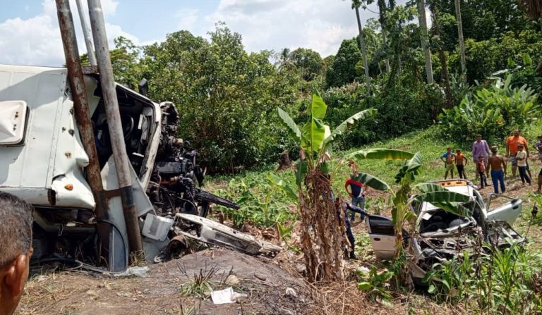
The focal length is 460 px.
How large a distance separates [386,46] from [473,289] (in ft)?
73.1

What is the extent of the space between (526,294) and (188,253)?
15.1ft

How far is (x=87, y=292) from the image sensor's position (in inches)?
207

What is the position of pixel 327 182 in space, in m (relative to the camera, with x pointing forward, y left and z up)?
(6.70, -0.83, -0.37)

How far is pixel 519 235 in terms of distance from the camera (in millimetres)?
7359

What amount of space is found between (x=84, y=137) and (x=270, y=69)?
1370 centimetres

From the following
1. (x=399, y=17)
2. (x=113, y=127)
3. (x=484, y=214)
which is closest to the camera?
(x=113, y=127)

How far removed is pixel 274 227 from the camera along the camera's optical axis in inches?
399

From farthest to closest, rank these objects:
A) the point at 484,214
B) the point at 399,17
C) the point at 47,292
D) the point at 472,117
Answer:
the point at 399,17, the point at 472,117, the point at 484,214, the point at 47,292

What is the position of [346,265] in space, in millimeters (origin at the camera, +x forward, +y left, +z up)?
(8109, -1348, -1919)

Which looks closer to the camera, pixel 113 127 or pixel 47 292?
pixel 47 292

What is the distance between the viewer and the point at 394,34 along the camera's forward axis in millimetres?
25406

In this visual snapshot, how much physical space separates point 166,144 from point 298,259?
3232mm

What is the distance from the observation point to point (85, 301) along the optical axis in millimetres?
5004

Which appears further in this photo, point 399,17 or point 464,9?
point 464,9

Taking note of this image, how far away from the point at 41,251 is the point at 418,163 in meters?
5.53

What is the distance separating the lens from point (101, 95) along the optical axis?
23.0ft

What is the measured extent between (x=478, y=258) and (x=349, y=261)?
3.69 metres

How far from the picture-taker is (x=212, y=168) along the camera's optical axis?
2016cm

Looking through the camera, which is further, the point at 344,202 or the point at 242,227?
the point at 242,227

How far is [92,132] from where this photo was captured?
6.39 meters

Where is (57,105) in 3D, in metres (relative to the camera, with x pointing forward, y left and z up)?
(6.02, 2.81, 0.69)

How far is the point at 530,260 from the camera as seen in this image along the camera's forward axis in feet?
21.2
